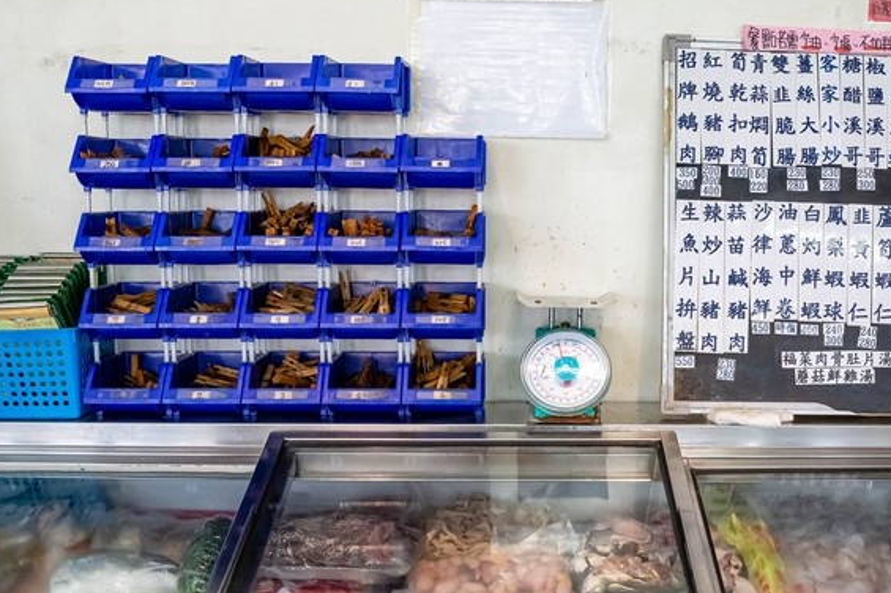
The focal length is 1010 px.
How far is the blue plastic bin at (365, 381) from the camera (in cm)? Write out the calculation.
Endpoints: (325, 389), (406, 389)
Real size ~ 21.4 cm
Apparent size = 406 - 325 = 81 px
Distance = focal length * real size / apparent size = 1010 * 21.4 / 81 = 266.8 cm
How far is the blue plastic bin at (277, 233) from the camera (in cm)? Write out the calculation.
Endpoints: (237, 234), (317, 234)
Real size ~ 21.1 cm
Apparent size = 317 - 237 = 80 px
Distance = focal length * real size / apparent size = 1010 * 21.1 / 80 = 266.4 cm
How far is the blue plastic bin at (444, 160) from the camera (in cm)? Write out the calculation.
Endpoints: (403, 163), (486, 164)
Real size ~ 22.6 cm
Apparent size = sqrt((486 - 403)**2 + (164 - 163)**2) = 83 px
Distance = focal length * real size / apparent size = 1010 * 22.6 / 83 = 275.0 cm
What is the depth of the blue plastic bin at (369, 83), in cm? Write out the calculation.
Endpoints: (315, 86), (411, 86)
Real size ~ 26.2 cm
Apparent size = 411 - 315 = 96 px
Distance = focal length * real size / apparent size = 1010 * 26.2 / 96 = 275.6 cm
